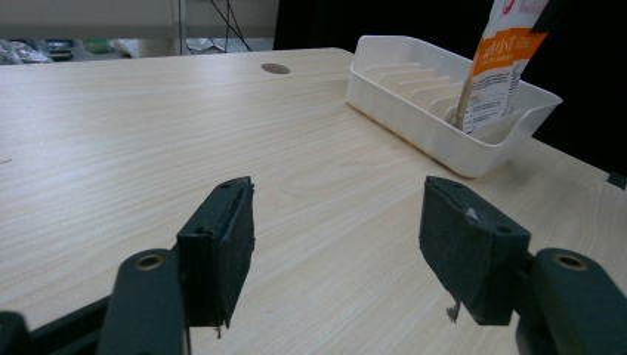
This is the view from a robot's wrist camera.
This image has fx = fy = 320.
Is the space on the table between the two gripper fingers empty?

Yes, it's empty.

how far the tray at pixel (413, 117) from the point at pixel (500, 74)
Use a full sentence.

The distance separating the tray at pixel (413, 117) and the point at pixel (500, 74) is roughly 10.1 centimeters.

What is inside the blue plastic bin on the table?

The bin is white, not blue; it holds an orange-and-white packet.

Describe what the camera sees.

Two dark gripper fingers are held open above a pale wood-grain table. Towards the back right, a white plastic bin with ridges inside holds an orange-and-white packet. There is a round hole in the tabletop near the far edge, with some cables and clutter beyond it.

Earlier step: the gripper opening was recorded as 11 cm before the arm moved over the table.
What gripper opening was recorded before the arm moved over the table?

11 cm

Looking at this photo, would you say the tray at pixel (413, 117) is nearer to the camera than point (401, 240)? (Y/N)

N

